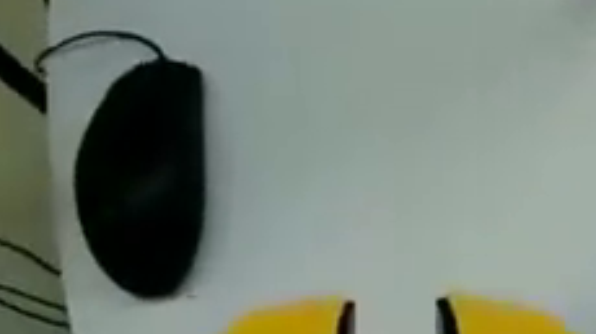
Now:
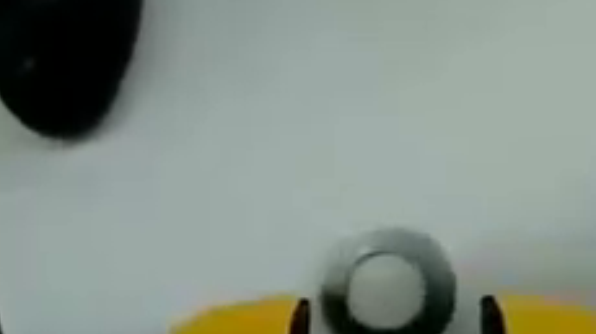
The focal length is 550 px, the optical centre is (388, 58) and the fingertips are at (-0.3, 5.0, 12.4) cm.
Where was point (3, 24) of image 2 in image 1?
[101, 214]
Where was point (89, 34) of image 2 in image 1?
[166, 223]
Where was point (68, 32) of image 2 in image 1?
[154, 224]
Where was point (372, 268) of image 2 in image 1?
out of view
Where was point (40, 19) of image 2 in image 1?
[132, 215]
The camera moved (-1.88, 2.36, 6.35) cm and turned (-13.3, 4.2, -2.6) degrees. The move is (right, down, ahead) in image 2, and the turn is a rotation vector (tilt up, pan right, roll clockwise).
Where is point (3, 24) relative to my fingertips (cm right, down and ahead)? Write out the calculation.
In image 1: (101, 214)
Lens distortion: too large to triangulate
Depth ≈ 13.4 cm
Right of the camera ≈ -11.4 cm
Down from the camera ≈ -1.0 cm
From the fingertips = (right, down, depth) - fingertips = (-11.4, -1.0, 13.4) - (-0.3, 5.0, 12.4) = (-11.1, -6.0, 1.0) cm
Would the fingertips close on that exact spot? no
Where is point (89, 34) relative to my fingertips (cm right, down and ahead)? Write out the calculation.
In image 1: (166, 223)
Lens distortion: too large to triangulate
Depth ≈ 14.8 cm
Right of the camera ≈ -9.0 cm
Down from the camera ≈ -0.7 cm
From the fingertips = (right, down, depth) - fingertips = (-9.0, -0.7, 14.8) - (-0.3, 5.0, 12.4) = (-8.7, -5.7, 2.4) cm
Would the fingertips close on that exact spot? no
